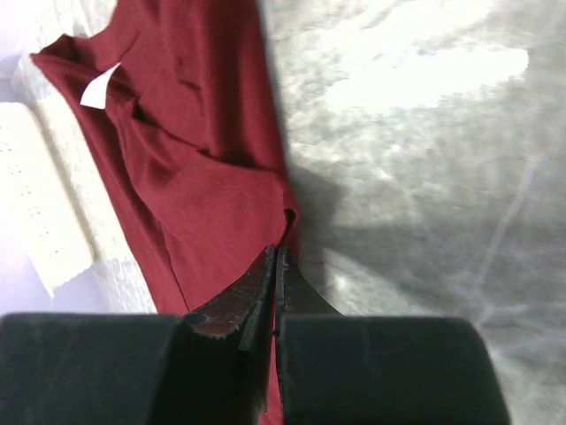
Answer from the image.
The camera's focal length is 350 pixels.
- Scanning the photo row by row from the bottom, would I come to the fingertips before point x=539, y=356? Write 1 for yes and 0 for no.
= 0
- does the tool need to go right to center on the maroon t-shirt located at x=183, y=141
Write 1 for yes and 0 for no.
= 0
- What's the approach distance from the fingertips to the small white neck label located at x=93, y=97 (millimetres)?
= 131
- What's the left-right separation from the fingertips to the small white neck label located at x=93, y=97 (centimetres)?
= 13.2 left
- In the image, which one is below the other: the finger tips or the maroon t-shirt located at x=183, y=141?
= the finger tips
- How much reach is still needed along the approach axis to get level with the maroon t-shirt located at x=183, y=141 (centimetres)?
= 7.3
